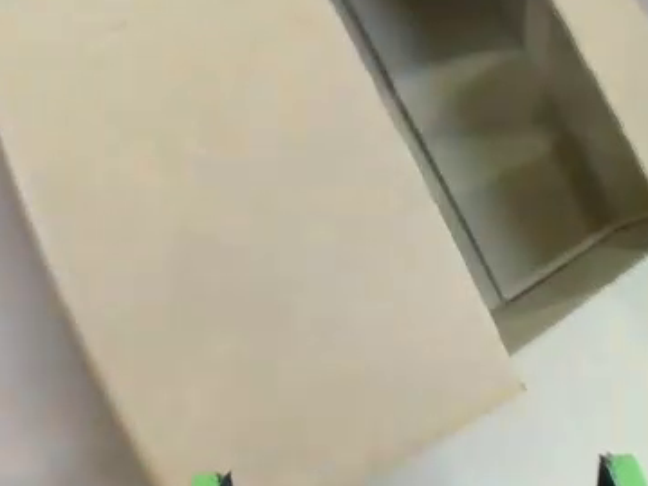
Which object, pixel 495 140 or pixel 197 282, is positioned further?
pixel 495 140

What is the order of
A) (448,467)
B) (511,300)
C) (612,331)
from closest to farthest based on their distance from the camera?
(448,467), (612,331), (511,300)

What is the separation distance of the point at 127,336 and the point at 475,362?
11.6 cm

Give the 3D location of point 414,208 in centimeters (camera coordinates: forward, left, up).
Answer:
(21.7, -3.0, 1.2)

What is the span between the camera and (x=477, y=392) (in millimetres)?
211

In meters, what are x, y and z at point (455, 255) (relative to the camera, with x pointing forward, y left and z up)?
(0.217, -0.044, -0.004)

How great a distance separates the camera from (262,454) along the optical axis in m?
0.205

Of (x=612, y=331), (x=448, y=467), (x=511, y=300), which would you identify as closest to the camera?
(x=448, y=467)

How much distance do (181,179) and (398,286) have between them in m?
0.080

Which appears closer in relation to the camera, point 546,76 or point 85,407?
point 85,407

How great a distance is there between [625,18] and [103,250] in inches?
11.89

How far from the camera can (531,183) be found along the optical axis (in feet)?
1.376

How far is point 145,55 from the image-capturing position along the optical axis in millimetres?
217

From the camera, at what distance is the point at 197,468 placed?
0.669ft

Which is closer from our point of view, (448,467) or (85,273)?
(85,273)

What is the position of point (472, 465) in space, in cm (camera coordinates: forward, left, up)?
(25.0, -6.0, -9.0)

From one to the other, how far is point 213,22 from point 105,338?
114 millimetres

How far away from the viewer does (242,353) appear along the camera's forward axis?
209mm

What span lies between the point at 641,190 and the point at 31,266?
0.384 metres

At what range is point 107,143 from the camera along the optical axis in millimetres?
213

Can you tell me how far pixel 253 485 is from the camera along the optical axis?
0.204 metres

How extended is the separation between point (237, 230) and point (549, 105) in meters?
0.312

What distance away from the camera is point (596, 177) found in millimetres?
444
